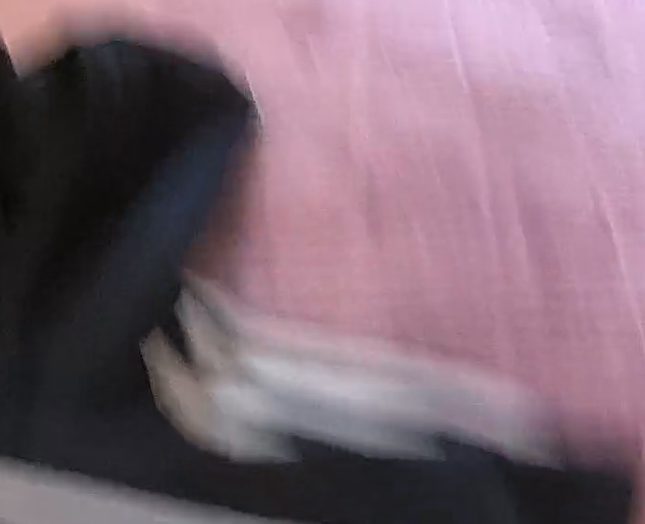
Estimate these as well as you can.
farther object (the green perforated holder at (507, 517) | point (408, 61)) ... Not in this picture
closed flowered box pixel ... Not in frame
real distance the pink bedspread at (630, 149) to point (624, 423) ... 194 millimeters
